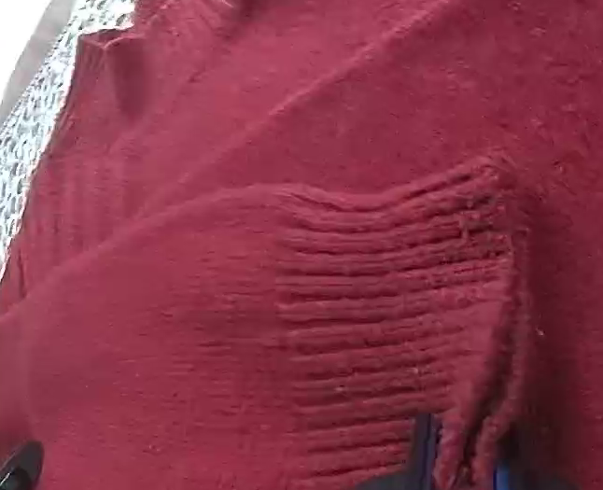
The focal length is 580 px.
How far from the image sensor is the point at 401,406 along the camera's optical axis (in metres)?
0.122

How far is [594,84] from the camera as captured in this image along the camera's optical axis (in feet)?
0.323

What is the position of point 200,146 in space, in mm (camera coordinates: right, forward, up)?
(-38, 207, 36)

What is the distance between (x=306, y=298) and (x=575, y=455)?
7.5cm

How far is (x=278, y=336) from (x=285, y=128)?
2.42 inches

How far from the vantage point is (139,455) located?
0.189 metres

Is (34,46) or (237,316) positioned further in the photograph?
(34,46)

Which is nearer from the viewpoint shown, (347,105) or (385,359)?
(385,359)

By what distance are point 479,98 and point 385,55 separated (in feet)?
0.111

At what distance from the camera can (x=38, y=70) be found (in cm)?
42.4

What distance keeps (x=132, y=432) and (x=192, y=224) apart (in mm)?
78

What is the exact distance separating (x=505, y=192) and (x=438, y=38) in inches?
1.83

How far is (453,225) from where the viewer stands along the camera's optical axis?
12.0cm

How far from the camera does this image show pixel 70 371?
23.8cm

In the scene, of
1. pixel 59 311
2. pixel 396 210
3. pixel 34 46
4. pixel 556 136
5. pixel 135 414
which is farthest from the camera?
pixel 34 46

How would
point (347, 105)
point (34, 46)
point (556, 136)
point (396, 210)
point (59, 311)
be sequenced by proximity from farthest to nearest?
point (34, 46), point (59, 311), point (347, 105), point (396, 210), point (556, 136)

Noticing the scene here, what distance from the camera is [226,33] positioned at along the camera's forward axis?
0.210m

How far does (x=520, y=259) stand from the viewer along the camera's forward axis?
0.109m

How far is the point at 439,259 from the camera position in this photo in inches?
4.78

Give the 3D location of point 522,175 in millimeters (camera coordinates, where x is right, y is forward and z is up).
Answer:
(45, 112, 15)

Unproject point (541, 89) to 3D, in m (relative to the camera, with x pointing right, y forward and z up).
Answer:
(0.049, 0.110, 0.034)

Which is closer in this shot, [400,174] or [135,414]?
[400,174]
